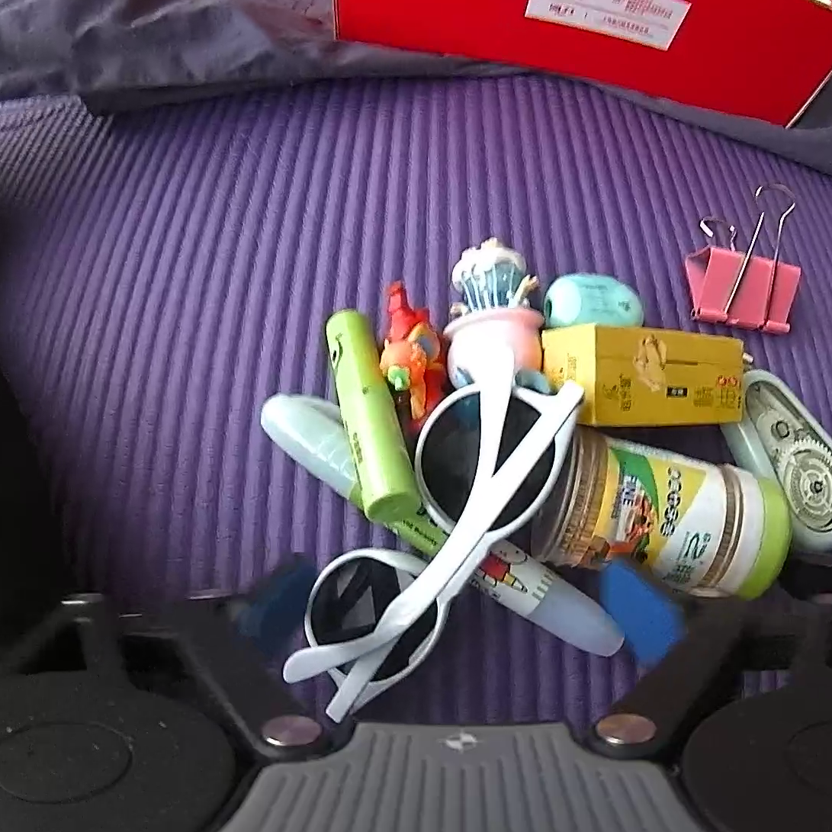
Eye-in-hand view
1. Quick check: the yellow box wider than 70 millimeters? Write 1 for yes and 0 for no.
0
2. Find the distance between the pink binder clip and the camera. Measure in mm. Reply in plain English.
Estimated at 228 millimeters.
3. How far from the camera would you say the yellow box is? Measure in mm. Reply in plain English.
About 175 millimeters.
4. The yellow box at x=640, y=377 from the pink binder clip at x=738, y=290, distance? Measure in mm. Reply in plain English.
Around 96 millimeters.
